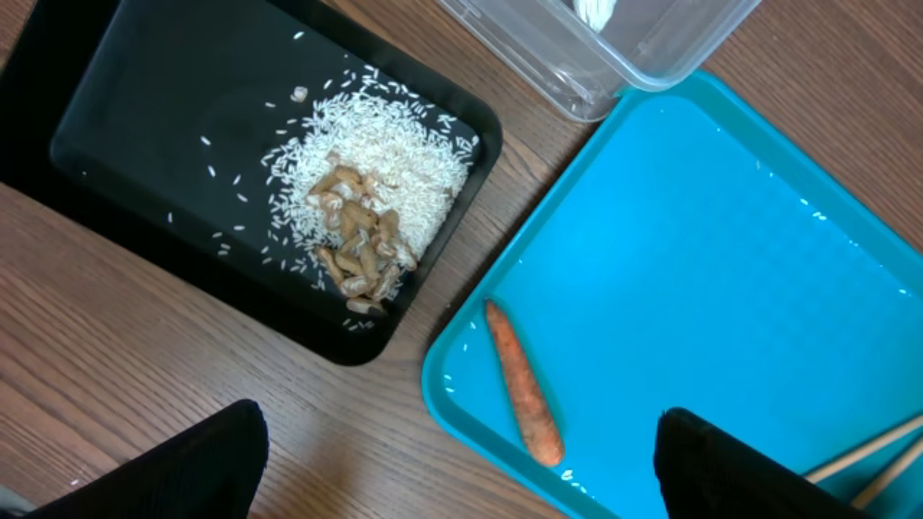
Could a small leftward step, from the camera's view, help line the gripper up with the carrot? no
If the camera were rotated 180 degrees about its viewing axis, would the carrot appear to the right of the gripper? no
